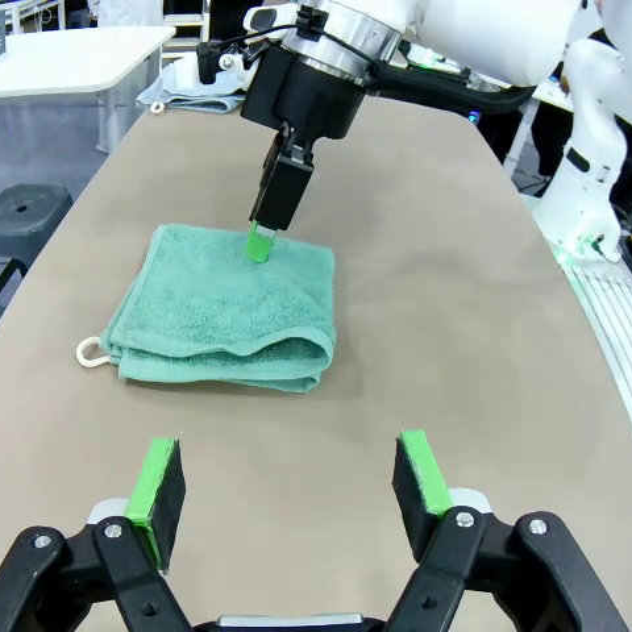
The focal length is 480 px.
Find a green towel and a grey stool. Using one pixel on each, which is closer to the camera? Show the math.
Green towel: at (206, 312), depth ≈ 40.7 cm
Grey stool: at (16, 227), depth ≈ 119.1 cm
Depths: 40.7 < 119.1
Answer: green towel
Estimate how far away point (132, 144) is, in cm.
62.1
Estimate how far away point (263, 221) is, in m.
0.377
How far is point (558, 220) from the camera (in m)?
0.793
